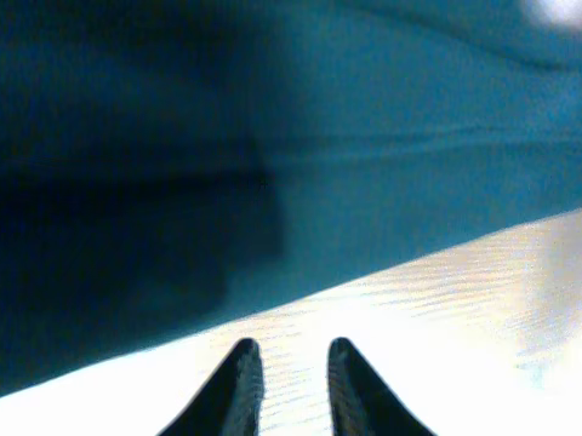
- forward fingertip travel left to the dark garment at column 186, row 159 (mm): 47
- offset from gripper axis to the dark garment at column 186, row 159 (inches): left 1.3 and up 1.4
